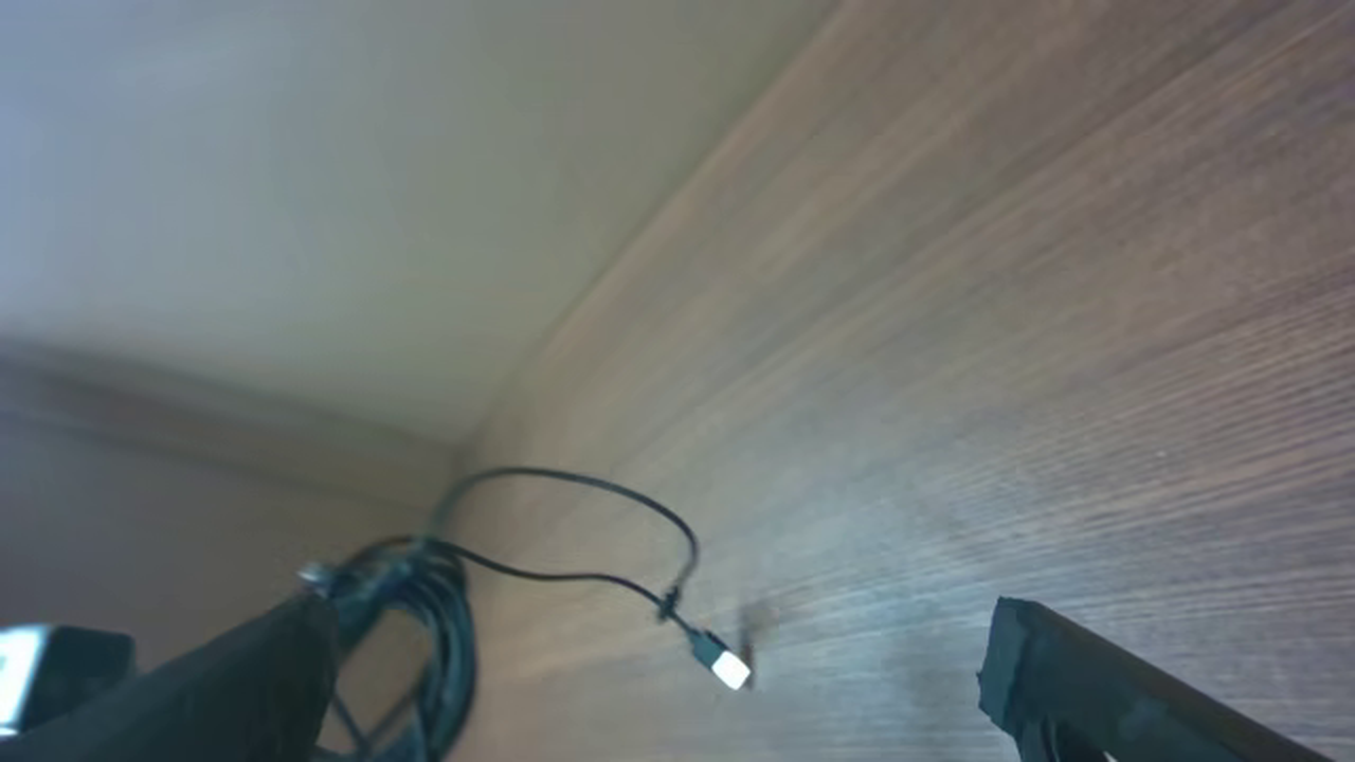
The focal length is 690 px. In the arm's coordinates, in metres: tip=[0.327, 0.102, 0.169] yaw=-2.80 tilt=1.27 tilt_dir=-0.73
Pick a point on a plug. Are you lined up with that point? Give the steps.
Plug: pixel (712, 652)
Going straight down, the gripper lands at: (1257, 721)
Offset right in the picture ~ -0.241 m
Offset up in the picture ~ 0.054 m
Picture right, in the arm's axes = (cos(yaw), sin(yaw)) = (cos(-2.80), sin(-2.80)) = (-0.942, -0.335)
Picture up, in the arm's axes = (-sin(yaw), cos(yaw)) = (0.335, -0.942)
Move = offset right * picture right + offset up * picture up = -0.241 * (-0.942, -0.335) + 0.054 * (0.335, -0.942) = (0.245, 0.030) m
New position = tip + move = (0.327, 0.102) + (0.245, 0.030) = (0.572, 0.132) m
Length of the move = sqrt(0.245**2 + 0.030**2) = 0.247 m
Lined up (within 0.02 m)? 0.247 >= 0.02, so no
